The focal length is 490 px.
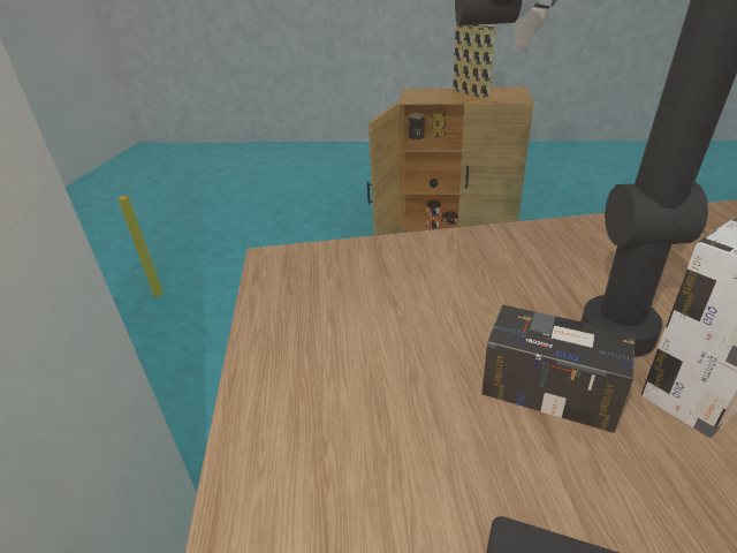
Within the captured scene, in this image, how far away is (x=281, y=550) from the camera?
1.320 feet

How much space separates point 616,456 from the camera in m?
0.457

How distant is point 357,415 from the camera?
51.5 cm

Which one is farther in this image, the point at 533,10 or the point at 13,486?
the point at 533,10

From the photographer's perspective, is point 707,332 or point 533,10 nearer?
point 707,332

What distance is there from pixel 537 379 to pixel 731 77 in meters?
0.309

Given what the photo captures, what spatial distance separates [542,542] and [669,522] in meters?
0.114

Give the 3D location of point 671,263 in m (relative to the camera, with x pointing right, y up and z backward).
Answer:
(0.448, 0.020, -0.718)

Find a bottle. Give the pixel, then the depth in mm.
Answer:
(529, 27), 848 mm

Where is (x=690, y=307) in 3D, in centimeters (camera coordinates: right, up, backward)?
(28.9, -2.7, -43.6)

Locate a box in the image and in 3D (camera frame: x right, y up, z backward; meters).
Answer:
(560,366), at (0.183, -0.086, -0.464)

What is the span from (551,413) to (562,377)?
53 mm

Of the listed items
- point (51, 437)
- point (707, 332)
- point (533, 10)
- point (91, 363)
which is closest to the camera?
point (707, 332)

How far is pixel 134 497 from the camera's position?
86.8cm

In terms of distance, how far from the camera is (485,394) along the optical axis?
20.71 inches

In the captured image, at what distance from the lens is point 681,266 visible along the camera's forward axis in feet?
2.327

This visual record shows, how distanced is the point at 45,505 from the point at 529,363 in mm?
627

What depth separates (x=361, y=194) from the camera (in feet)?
9.401

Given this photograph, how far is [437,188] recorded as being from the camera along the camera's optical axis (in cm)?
235.5
